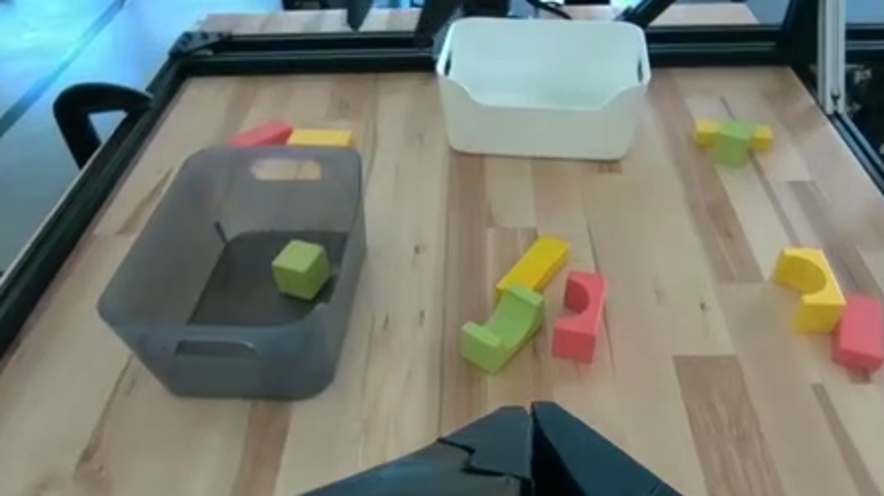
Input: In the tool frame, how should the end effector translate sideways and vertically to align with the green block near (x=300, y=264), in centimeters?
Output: The alignment correction needed for the green block near (x=300, y=264) in gripper coordinates is 13.6 cm left and 6.8 cm down.
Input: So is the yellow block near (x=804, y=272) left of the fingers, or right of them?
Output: Right, I think.
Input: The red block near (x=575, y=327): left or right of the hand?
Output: From what I can see, right.
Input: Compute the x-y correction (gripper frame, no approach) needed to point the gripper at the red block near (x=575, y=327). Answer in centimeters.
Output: In gripper coordinates, pointing the fingers straight at the red block near (x=575, y=327) calls for a shift of 6.3 cm right and 9.8 cm down.
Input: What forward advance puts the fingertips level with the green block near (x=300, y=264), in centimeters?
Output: About 36.5 cm.
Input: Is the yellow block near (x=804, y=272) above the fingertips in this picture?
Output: Yes.
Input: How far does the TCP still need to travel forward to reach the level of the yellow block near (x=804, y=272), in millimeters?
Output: Around 369 mm forward.
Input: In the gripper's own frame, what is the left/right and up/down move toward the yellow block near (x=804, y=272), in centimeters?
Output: It's 24.4 cm right and 7.5 cm down in the gripper's frame.
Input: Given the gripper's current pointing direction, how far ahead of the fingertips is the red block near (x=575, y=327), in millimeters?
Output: 311 mm more.
